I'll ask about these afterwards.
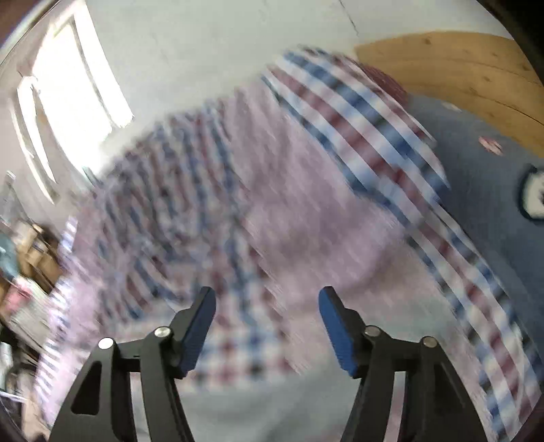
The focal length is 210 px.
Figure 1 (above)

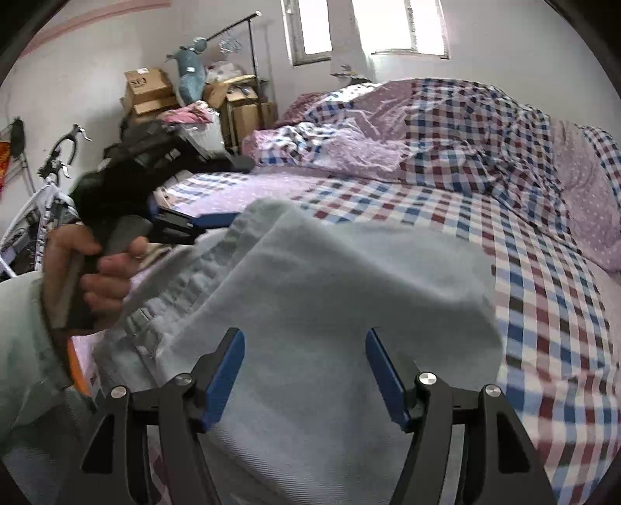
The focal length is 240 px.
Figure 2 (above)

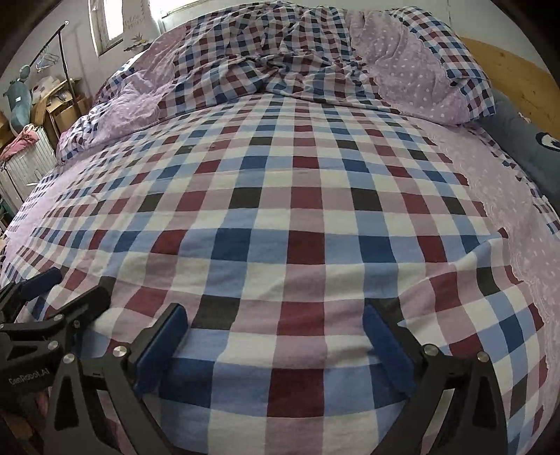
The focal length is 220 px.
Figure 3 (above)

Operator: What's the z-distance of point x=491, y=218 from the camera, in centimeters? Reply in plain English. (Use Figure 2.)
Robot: Roughly 37.9 centimeters from the viewpoint.
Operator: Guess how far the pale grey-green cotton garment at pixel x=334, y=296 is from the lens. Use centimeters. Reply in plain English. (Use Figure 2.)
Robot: 13.9 centimeters from the camera.
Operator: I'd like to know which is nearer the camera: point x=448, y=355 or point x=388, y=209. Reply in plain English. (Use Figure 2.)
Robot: That would be point x=448, y=355.
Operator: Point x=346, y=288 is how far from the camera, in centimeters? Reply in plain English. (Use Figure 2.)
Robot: Its depth is about 13.8 centimeters.
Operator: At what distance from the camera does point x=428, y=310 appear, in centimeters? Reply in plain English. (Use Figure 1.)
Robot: About 22.3 centimeters from the camera.
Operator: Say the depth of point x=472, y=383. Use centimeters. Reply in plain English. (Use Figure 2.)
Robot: Its depth is about 9.8 centimeters.
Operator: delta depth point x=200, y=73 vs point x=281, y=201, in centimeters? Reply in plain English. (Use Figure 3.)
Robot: 23.8 centimeters.
